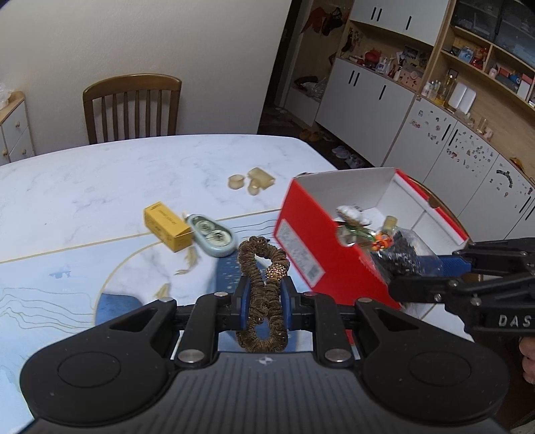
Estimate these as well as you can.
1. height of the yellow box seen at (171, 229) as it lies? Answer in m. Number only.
0.033
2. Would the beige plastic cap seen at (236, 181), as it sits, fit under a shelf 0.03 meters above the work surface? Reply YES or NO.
YES.
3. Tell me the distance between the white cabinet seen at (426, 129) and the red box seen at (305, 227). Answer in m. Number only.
1.899
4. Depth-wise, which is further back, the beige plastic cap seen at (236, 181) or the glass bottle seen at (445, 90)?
glass bottle
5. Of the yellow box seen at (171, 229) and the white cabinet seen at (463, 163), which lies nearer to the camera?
yellow box
